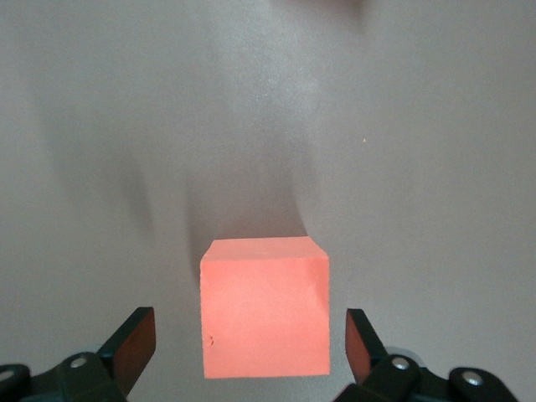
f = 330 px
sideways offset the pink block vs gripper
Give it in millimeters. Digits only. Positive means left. -8
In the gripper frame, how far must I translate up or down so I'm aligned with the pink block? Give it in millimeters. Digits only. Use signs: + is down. -24
